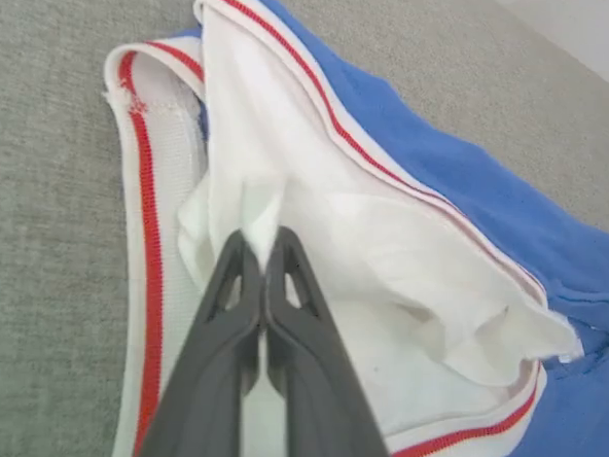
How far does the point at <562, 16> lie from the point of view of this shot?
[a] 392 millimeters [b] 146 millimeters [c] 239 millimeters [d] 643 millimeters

[d] 643 millimeters

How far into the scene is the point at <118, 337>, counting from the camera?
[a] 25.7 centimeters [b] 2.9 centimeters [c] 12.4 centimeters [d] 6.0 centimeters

[c] 12.4 centimeters

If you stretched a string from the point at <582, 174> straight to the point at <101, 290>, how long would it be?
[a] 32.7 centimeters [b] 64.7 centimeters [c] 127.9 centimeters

[a] 32.7 centimeters

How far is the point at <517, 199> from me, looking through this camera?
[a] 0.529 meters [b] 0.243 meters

[b] 0.243 meters

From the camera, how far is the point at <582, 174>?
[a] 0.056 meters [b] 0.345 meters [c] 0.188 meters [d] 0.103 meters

[b] 0.345 meters

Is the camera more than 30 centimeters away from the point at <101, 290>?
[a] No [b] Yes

[a] No

